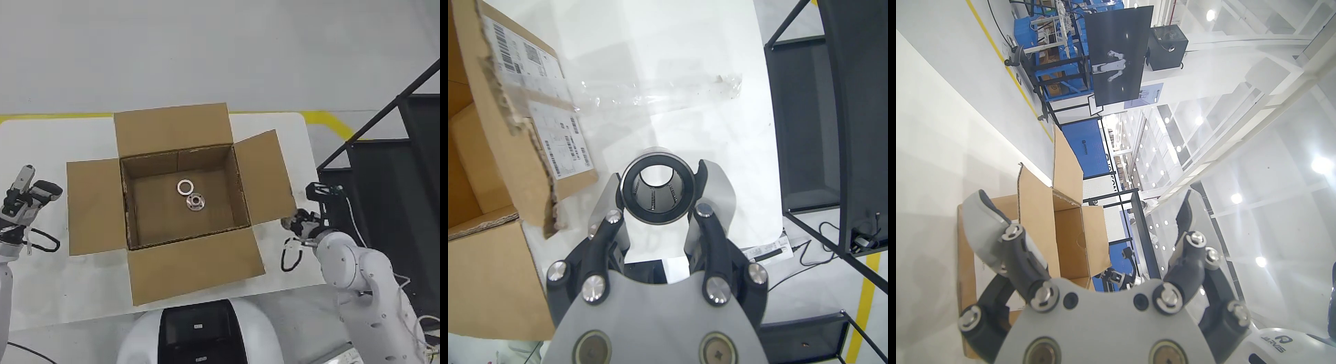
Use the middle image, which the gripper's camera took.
**Question:** Check whether the table seen at [670, 40] lies at a greater depth than the open box seen at [492, 268]. Return a boolean.
**Answer:** true

**Question:** What's the depth of the surface at [787, 241] in this frame? [inches] No need to be exact.
**Answer:** 32 inches

**Question:** Hey, which is nearer the camera, the steel bearing sleeve seen at [657, 217] or the surface at [575, 19]?
**Answer:** the steel bearing sleeve seen at [657, 217]

